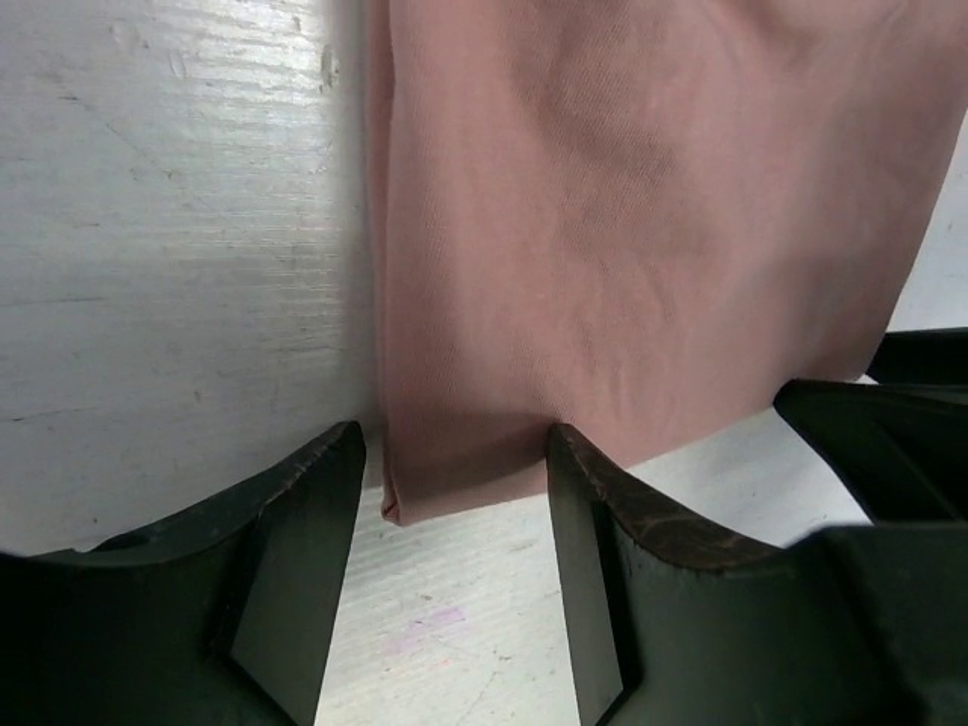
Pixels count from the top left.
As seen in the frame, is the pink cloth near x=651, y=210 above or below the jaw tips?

above

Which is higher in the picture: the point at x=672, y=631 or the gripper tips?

the gripper tips

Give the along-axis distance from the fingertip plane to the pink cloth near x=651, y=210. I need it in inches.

about 2.1 in

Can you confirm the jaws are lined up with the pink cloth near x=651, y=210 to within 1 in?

nope

